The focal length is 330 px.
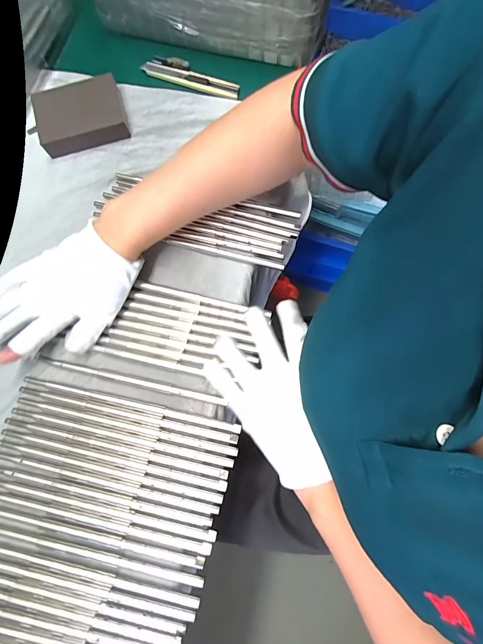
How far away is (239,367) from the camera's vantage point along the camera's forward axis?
31.0 centimetres

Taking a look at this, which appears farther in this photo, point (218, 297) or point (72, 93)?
point (72, 93)

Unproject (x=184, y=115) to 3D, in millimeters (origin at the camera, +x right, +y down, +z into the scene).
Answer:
(-67, -243, 387)

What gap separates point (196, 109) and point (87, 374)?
324 millimetres

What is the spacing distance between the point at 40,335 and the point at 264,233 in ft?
0.792

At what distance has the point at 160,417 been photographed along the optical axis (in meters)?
0.308

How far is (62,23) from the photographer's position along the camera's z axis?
1.325 ft

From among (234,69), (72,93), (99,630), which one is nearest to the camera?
(99,630)

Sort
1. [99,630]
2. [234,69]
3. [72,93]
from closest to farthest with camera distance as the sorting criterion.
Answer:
[99,630]
[72,93]
[234,69]

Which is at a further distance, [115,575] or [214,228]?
[214,228]

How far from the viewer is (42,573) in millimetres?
277

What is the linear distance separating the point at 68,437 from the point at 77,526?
7.5 cm

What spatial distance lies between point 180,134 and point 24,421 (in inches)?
13.64

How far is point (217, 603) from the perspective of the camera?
1266 mm

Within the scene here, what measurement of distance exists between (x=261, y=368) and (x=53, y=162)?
33.8cm

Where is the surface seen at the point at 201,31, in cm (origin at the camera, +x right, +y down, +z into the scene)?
(-4.8, -34.9, 39.6)

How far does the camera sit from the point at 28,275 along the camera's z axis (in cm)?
32.5

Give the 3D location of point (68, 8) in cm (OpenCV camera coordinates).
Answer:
(-21.0, -38.1, 40.1)

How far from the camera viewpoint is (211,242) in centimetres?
35.0

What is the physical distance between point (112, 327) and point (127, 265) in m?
0.066

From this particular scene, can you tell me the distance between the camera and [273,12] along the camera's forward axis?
1.179 feet

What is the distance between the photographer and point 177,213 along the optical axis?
0.970ft

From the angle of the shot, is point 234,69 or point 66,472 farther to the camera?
point 234,69
